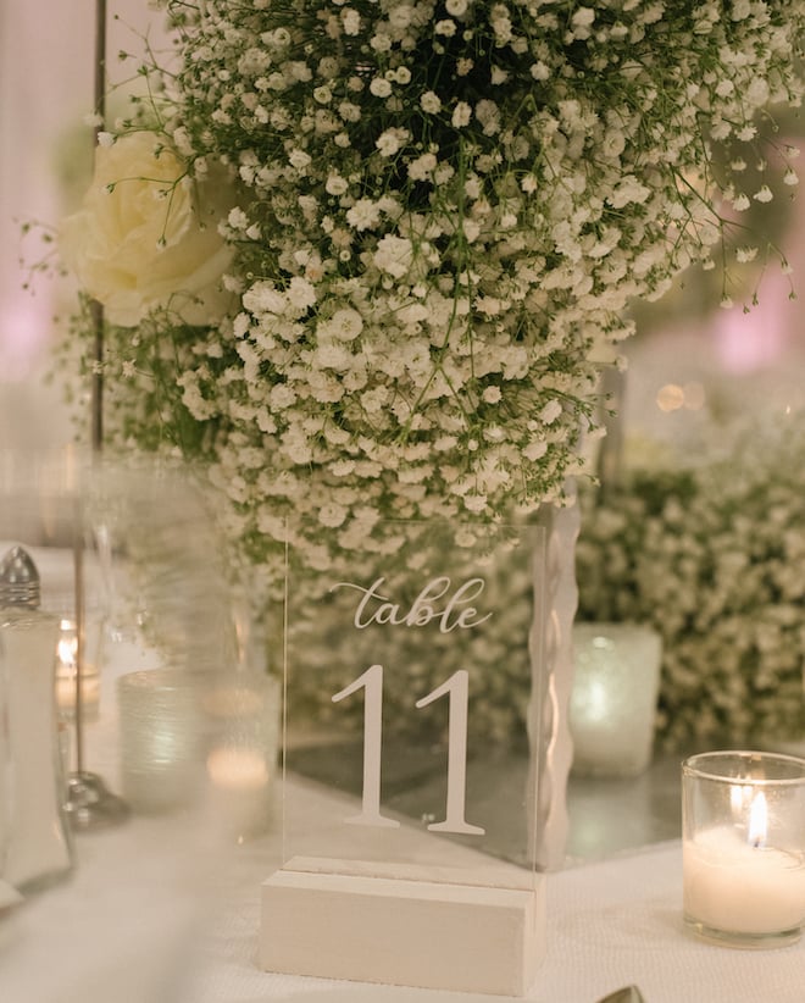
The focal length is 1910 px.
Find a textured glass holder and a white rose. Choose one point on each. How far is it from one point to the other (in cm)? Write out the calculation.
Textured glass holder: at (614, 698), depth ~ 115.5 cm
White rose: at (148, 237), depth ~ 88.7 cm
Offset across the image ~ 34.6 cm
Depth offset = 115.5 - 88.7 = 26.8 cm
Total distance = sqrt(offset across the image**2 + depth offset**2) = sqrt(34.6**2 + 26.8**2) = 43.8 cm
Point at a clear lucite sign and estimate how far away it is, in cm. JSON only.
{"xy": [418, 705], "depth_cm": 86.0}
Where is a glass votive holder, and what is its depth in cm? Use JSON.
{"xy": [200, 744], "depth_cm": 93.6}
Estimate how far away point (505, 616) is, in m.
0.885
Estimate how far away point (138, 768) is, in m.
0.922
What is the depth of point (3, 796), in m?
0.868
